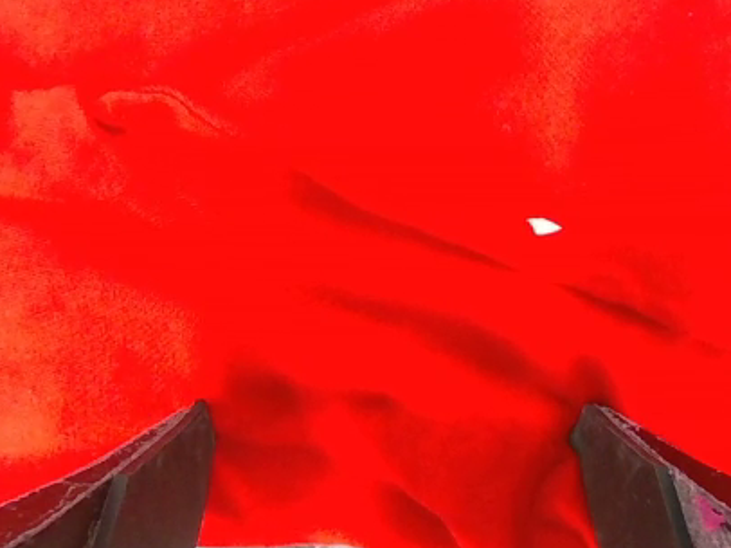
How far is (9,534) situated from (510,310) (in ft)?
0.310

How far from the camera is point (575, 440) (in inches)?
5.67

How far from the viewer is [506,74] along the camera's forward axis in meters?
0.134

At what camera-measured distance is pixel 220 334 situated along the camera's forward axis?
142 millimetres

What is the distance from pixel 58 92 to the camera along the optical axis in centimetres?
14.5

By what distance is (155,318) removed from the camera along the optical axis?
14.2 centimetres

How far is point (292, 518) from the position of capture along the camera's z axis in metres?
0.147

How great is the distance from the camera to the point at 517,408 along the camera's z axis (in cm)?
14.1

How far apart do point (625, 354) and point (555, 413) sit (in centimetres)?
1.9

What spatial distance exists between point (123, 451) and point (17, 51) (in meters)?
0.084

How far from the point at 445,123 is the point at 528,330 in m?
0.044

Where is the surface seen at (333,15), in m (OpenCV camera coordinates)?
(-0.006, -0.049, 0.139)

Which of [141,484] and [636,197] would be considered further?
[636,197]

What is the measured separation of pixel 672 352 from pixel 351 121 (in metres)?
0.079

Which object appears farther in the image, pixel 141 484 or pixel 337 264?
pixel 337 264

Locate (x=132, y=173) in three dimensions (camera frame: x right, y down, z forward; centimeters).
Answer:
(-4.6, -1.9, 14.3)

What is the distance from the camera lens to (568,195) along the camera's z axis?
13.5 centimetres

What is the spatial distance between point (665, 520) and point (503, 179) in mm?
68

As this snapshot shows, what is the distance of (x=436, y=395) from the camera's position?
0.141m

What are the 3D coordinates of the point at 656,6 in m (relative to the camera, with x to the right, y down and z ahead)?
(0.054, -0.049, 0.131)

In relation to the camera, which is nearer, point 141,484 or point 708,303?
point 141,484
